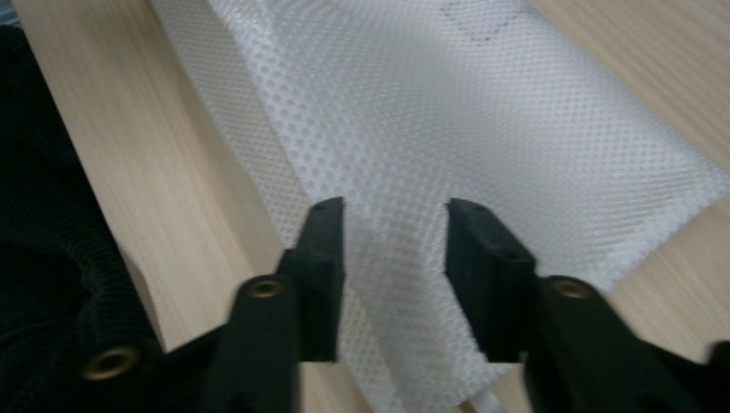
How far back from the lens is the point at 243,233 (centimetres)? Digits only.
18.5
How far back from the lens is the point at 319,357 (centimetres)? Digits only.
7.7
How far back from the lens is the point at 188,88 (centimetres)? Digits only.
21.3
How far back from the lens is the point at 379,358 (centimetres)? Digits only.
14.9
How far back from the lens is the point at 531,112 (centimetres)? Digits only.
19.9
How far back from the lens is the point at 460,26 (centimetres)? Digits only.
21.7
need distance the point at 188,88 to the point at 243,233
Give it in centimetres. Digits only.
9.4
